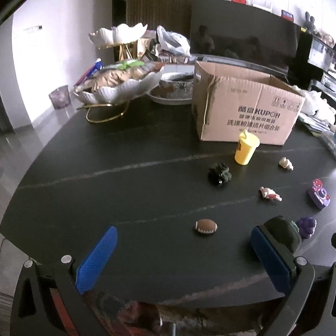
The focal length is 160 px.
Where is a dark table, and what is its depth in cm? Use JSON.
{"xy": [106, 181], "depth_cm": 26.1}
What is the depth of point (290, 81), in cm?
124.0
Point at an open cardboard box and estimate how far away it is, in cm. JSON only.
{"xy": [245, 114], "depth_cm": 28.4}
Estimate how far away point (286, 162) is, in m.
0.295
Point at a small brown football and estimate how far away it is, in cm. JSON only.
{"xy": [206, 226], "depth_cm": 20.3}
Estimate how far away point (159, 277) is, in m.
0.172
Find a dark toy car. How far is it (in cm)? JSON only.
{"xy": [219, 173], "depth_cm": 25.6}
